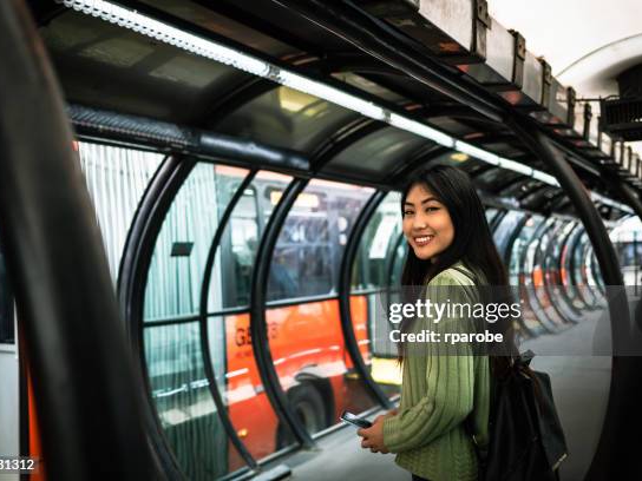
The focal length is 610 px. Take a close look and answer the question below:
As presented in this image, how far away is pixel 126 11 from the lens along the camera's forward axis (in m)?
2.41

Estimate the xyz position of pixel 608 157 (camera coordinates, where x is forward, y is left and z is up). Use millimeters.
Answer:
(6845, -3172, 919)

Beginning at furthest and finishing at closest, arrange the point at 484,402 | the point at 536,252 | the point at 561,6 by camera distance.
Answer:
the point at 536,252
the point at 561,6
the point at 484,402

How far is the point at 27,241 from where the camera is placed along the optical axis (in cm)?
65

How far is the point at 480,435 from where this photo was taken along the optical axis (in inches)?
72.8

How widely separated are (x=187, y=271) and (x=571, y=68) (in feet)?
13.2

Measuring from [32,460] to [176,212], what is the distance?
2143mm

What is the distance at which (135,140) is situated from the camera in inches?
145

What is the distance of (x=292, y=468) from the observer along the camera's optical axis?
540cm

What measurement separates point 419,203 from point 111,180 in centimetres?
298

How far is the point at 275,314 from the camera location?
6.85 m

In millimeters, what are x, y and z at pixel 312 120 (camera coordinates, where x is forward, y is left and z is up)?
(5195, 75, 1012)

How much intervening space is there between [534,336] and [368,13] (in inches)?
479

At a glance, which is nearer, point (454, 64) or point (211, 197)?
point (454, 64)

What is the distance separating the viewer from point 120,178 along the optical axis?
4448 mm

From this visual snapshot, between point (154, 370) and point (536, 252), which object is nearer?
point (154, 370)

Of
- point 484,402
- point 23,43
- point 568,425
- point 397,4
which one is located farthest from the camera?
point 568,425

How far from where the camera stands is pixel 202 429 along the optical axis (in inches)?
208

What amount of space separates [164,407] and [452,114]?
3.30 meters

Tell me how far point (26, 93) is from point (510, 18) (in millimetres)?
4726

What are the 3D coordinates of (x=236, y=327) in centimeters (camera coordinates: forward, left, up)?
(599, 82, -85)

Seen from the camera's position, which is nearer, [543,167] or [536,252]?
[543,167]

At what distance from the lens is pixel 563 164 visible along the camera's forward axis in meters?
4.92
